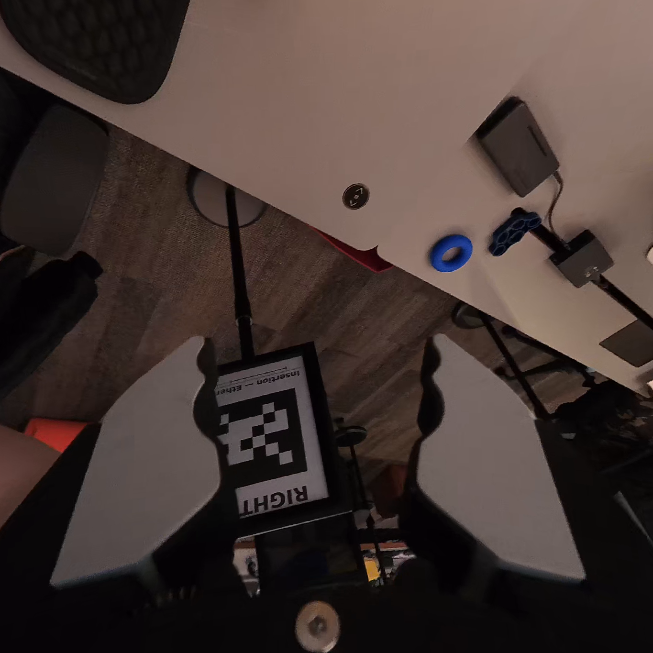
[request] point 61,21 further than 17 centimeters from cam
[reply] yes
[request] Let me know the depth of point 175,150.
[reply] 43.3 centimeters
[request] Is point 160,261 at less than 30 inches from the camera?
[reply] no
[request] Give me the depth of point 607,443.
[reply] 157.3 centimeters
